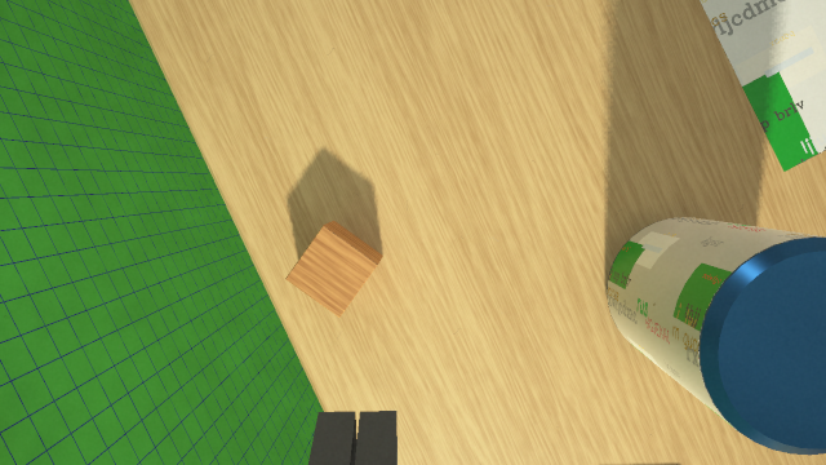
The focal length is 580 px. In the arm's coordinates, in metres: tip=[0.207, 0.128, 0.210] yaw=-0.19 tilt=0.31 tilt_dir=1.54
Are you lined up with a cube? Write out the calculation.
Cube: pixel (334, 268)
Spot straight below the gripper: (399, 284)
Error right in the picture ≈ -0.028 m
Error up in the picture ≈ 0.014 m
Picture right, in the arm's axes = (cos(yaw), sin(yaw)) = (cos(-0.19), sin(-0.19)) = (0.982, -0.189)
Picture up, in the arm's axes = (-sin(yaw), cos(yaw)) = (0.189, 0.982)
Move = error right * picture right + error up * picture up = -0.028 * (0.982, -0.189) + 0.014 * (0.189, 0.982) = (-0.025, 0.019) m
Target = tip + move = (0.207, 0.128) + (-0.025, 0.019) = (0.182, 0.147) m
Distance to move = sqrt((-0.025)^2 + 0.019^2) = 0.031 m
Lined up (within 0.02 m)? 0.031 >= 0.02, so no
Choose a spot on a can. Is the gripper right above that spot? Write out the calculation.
Can: pixel (732, 322)
Spot straight below the gripper: (399, 284)
Error right in the picture ≈ 0.115 m
Error up in the picture ≈ 0.008 m (as if seen from straight overhead; perspective puts the point's pixel below the landing spot)
Picture right, in the arm's axes = (cos(yaw), sin(yaw)) = (cos(-0.19), sin(-0.19)) = (0.982, -0.189)
Picture up, in the arm's axes = (-sin(yaw), cos(yaw)) = (0.189, 0.982)
Move = error right * picture right + error up * picture up = 0.115 * (0.982, -0.189) + 0.008 * (0.189, 0.982) = (0.114, -0.014) m
Target = tip + move = (0.207, 0.128) + (0.114, -0.014) = (0.321, 0.114) m
Distance to move = sqrt(0.114^2 + (-0.014)^2) = 0.115 m
Lined up (within 0.02 m)? 0.115 >= 0.02, so no
